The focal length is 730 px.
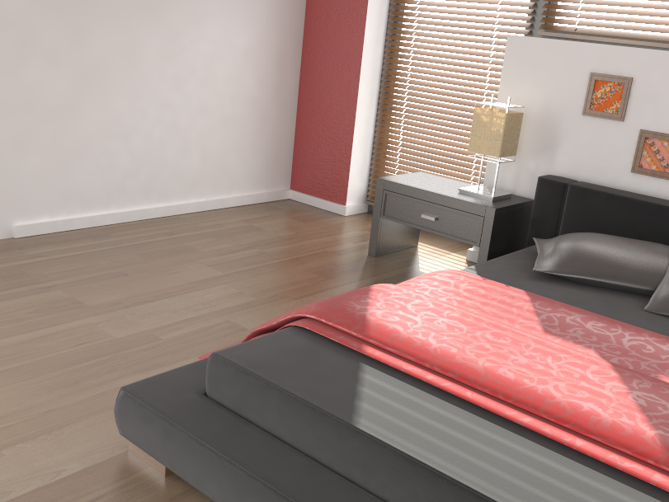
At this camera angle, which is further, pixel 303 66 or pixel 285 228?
pixel 303 66

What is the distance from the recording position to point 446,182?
12.6ft

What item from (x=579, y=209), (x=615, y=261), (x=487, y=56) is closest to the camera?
(x=615, y=261)

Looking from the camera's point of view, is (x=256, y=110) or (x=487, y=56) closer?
(x=487, y=56)

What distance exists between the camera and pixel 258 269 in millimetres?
3490

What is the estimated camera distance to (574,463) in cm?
154

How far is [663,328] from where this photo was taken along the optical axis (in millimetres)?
2384

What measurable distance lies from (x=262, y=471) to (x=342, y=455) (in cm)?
18

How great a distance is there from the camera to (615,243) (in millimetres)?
2827

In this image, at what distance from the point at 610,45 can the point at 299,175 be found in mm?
2215

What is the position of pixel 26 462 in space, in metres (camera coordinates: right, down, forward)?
(-0.78, 0.54, 1.88)

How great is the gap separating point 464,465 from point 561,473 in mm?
204

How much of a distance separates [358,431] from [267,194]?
131 inches

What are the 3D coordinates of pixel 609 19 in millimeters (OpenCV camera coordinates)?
(1358, -1146, 3577)

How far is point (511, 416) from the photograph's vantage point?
5.48ft

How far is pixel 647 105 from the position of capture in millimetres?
3264

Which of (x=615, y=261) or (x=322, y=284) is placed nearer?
(x=615, y=261)

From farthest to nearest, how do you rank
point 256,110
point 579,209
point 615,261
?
1. point 256,110
2. point 579,209
3. point 615,261

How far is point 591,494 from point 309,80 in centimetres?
369

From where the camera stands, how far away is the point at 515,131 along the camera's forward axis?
138 inches

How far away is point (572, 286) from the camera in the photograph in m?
2.72

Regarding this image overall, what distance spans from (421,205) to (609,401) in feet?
6.60

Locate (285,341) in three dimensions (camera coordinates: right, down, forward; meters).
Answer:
(-0.13, 0.25, 1.99)
